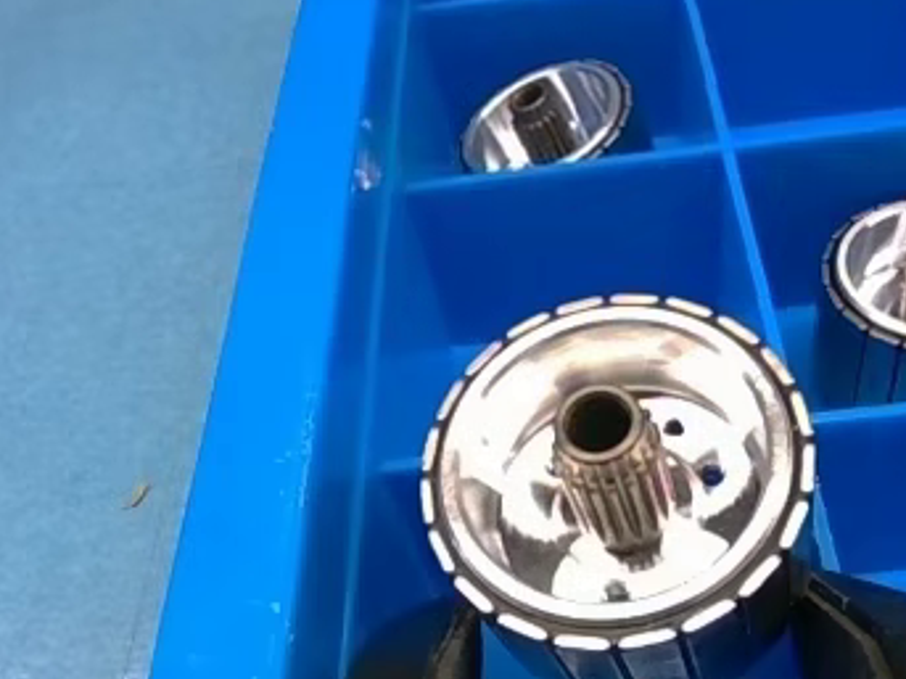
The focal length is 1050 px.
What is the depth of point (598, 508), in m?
0.099
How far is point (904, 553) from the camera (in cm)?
14.0
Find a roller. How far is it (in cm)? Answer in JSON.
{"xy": [619, 495], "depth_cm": 9.7}
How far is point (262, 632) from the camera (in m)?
0.092
